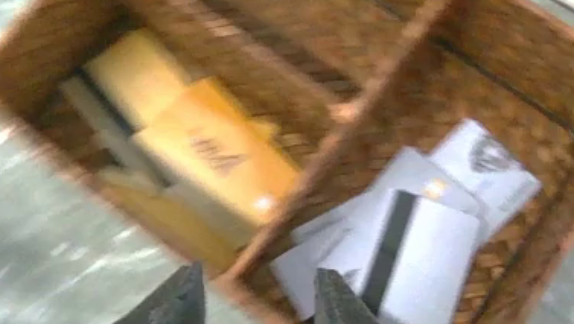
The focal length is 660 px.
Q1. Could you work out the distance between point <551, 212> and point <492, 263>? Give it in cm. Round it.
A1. About 4 centimetres apart.

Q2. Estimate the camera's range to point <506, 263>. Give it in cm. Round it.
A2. Around 35 centimetres.

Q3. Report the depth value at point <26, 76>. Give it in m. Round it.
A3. Approximately 0.34 metres.

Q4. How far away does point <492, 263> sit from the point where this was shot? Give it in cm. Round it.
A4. Estimated at 35 centimetres.

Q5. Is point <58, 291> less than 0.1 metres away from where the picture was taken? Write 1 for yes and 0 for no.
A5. 0

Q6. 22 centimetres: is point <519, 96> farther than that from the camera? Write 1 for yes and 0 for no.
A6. 1

